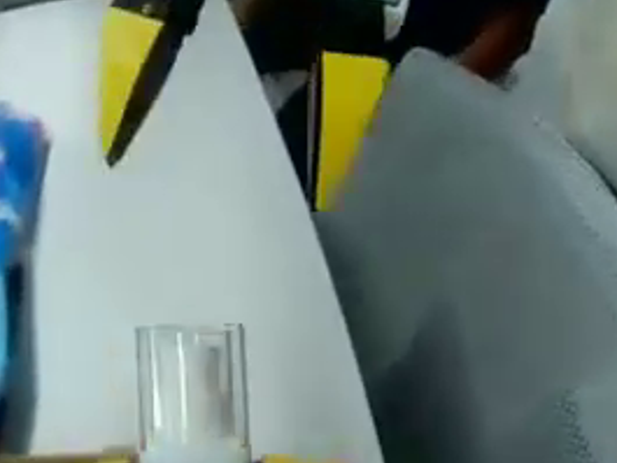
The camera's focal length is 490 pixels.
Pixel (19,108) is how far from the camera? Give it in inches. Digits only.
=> 18.0
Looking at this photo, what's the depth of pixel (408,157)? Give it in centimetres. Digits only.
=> 32.8
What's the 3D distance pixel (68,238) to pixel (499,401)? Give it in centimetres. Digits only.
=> 32.8
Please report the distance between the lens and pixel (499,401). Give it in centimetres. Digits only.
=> 27.0
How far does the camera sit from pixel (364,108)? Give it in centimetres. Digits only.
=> 14.3
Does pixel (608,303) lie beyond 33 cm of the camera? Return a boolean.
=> false
